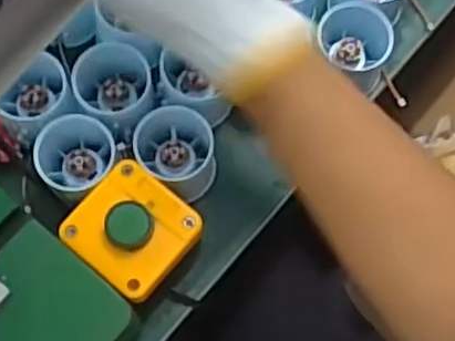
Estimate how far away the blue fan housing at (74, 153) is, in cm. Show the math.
Opposite edges: (43, 182), (102, 123)
Physical size ≈ 5.6 cm
Size in pixels = √((102 - 43)² + (182 - 123)²) = 83 px
Focal length ≈ 730 px
Depth = focal length × physical size / size in pixels = 730 × 5.6 / 83 = 49.3 cm
